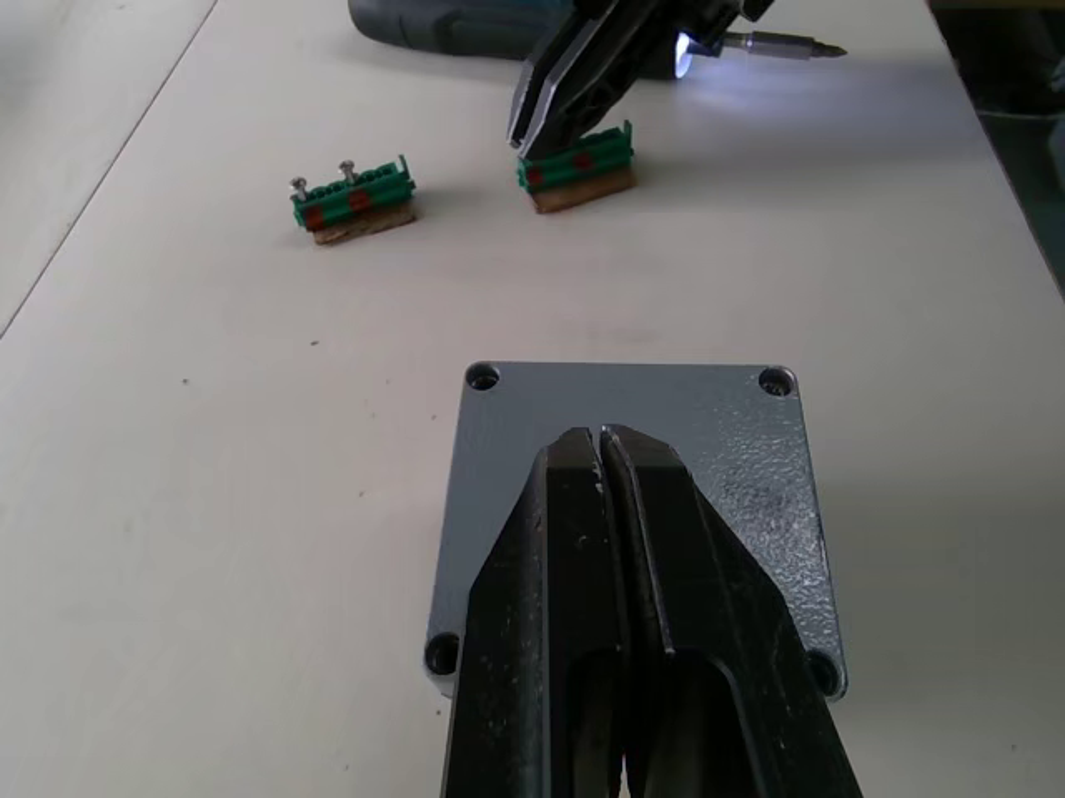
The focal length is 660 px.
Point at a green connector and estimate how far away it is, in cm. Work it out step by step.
Pixel: (601, 153)
Opposite edges: (519, 183), (630, 142)
Span in pixels = √((630 − 519)² + (183 − 142)²) = 118 px
True span ≈ 4.6 cm
Distance = focal length × true span ÷ span in pixels = 660 × 4.6 ÷ 118 = 25.7 cm
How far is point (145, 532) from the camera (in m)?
0.201
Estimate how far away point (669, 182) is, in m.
0.264
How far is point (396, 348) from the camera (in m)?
0.232
